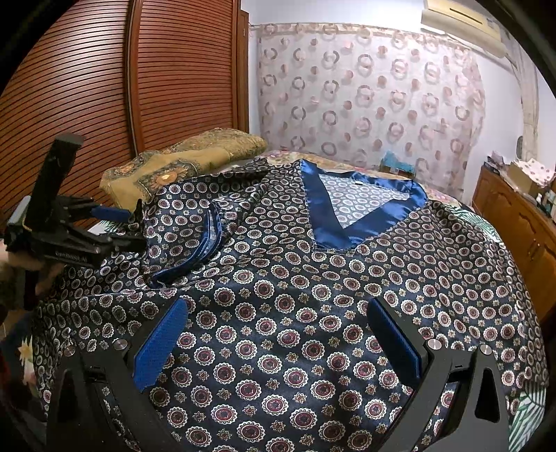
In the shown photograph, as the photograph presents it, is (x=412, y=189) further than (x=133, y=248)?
Yes

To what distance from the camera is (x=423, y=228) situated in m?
0.262

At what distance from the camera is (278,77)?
1731mm

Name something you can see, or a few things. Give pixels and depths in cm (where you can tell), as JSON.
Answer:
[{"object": "slatted wooden wardrobe", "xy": [139, 69]}, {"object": "bright blue V-neck band", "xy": [323, 226]}, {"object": "wooden sideboard", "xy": [521, 222]}, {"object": "ring-patterned curtain", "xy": [365, 104]}, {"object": "dark blue satin shirt", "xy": [312, 295], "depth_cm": 18.1}]

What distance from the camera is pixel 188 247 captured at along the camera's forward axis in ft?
0.769

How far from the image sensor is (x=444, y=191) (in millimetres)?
1531

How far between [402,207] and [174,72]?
1033 mm

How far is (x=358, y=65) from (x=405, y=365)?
2.164m

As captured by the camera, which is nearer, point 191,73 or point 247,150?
point 247,150

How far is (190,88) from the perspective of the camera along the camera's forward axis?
0.813 m

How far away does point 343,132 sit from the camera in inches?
70.44

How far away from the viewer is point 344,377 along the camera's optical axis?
0.394 ft

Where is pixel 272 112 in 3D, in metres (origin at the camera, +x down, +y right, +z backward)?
(-1.303, -0.028, -1.972)

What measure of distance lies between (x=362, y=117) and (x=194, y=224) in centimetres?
195.5

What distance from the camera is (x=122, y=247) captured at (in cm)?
17.2

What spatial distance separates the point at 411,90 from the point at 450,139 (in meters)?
0.547

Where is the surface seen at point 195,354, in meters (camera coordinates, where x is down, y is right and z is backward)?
(0.084, -0.059, -0.136)

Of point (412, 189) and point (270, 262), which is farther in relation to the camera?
point (412, 189)
